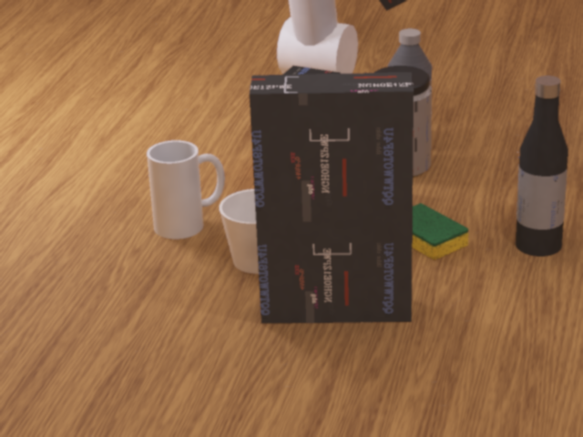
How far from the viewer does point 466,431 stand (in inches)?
59.88

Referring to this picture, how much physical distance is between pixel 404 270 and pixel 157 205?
1.264 feet

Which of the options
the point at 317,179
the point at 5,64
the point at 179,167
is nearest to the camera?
the point at 317,179

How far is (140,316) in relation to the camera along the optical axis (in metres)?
1.740

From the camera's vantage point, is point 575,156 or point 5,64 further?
point 5,64

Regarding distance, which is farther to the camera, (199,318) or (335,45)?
(335,45)

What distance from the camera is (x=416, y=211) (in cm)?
189.2

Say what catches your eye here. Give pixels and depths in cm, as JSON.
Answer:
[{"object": "bottle", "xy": [542, 176], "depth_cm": 177.5}, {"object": "box", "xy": [333, 196], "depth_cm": 162.8}]

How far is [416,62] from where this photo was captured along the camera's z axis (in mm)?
2053

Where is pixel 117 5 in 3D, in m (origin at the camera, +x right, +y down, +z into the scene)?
(-0.324, -0.397, 2.682)

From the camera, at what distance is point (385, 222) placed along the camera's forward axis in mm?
1643

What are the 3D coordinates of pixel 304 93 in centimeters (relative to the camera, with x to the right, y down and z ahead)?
(1.4, -13.7, 156.8)

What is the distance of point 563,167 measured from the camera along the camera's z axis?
1.779 m

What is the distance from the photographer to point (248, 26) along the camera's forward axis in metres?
2.566

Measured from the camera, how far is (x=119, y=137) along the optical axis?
2181 millimetres

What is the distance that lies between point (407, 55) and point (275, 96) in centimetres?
52.6

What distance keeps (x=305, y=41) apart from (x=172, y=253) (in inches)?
17.40

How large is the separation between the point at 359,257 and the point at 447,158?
460mm
